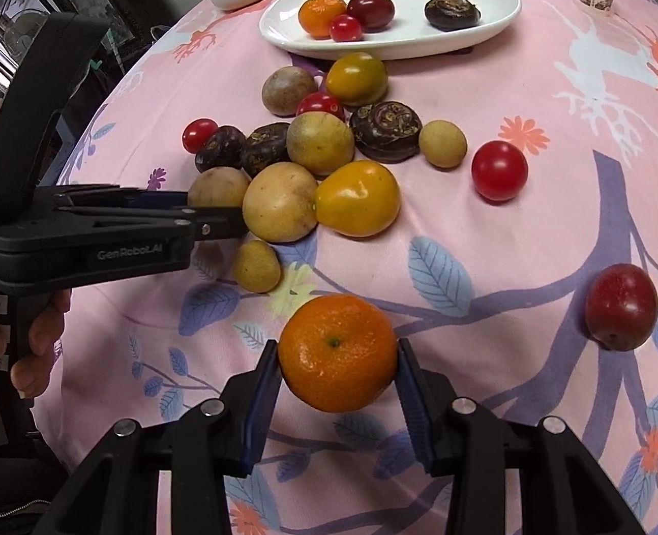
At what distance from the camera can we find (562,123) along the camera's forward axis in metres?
0.15

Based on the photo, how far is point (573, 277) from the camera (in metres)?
0.12

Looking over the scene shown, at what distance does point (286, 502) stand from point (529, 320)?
0.475 feet

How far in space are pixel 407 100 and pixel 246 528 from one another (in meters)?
0.28

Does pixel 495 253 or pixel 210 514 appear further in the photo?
pixel 495 253

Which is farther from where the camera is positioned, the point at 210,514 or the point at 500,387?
the point at 500,387

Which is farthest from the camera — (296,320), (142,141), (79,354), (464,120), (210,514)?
(142,141)

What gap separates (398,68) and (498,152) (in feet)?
0.40

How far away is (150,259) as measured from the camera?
0.11 meters

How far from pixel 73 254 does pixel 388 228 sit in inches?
5.70

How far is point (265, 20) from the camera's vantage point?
9.44 inches

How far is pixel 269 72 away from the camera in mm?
248

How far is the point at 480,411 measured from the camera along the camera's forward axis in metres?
0.07

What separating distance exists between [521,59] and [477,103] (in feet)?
0.26

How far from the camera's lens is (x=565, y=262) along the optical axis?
0.13 m

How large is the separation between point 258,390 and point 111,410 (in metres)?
0.18

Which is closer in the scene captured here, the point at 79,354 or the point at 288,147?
the point at 288,147

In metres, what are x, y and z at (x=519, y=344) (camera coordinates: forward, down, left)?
(0.122, 0.036, -0.088)

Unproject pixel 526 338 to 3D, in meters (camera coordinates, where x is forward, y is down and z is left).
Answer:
(0.122, 0.033, -0.092)

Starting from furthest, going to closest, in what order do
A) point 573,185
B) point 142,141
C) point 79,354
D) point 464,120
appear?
point 142,141, point 79,354, point 464,120, point 573,185

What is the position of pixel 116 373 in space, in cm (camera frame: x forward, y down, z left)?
(18.3, 7.8, 15.8)

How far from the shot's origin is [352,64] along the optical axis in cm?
16.9

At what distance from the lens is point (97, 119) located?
0.34 metres
